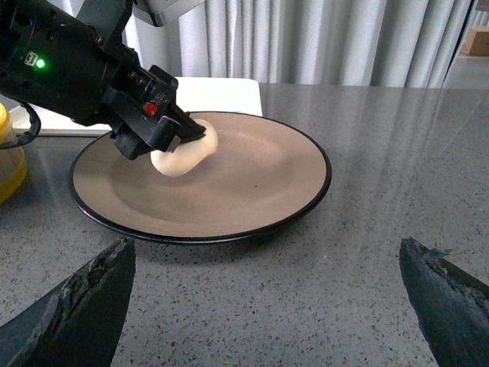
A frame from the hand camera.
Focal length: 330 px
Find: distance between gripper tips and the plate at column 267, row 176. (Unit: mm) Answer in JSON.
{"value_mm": 212}
